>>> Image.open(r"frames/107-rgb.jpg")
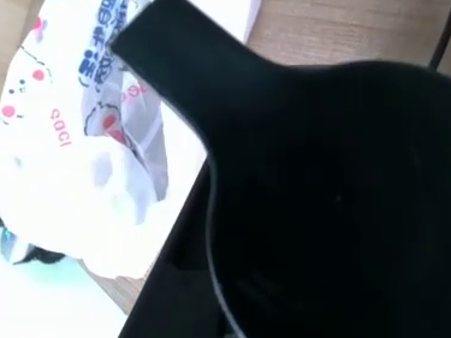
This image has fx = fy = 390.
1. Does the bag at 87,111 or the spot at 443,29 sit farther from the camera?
The bag at 87,111
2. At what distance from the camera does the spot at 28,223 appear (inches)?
13.5 inches
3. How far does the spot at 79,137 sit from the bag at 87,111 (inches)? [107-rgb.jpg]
1.2 inches
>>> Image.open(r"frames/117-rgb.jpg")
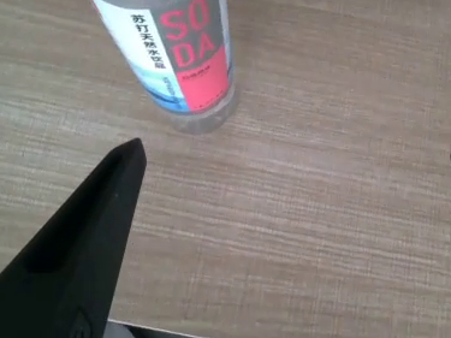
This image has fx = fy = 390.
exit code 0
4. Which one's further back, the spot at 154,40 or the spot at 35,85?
The spot at 35,85
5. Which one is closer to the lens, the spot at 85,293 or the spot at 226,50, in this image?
The spot at 85,293
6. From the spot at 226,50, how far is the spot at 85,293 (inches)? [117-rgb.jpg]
6.3 inches
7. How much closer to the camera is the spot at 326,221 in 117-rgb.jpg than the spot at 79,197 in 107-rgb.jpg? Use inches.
4.2 inches
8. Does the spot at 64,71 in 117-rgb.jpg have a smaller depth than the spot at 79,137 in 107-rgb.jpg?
Yep
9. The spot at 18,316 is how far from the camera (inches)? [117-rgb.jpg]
2.8 inches
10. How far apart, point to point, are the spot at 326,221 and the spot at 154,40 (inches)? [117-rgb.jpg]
7.0 inches
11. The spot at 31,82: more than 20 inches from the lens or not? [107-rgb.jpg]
Nope
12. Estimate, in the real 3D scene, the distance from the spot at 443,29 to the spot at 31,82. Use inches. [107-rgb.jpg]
14.0 inches
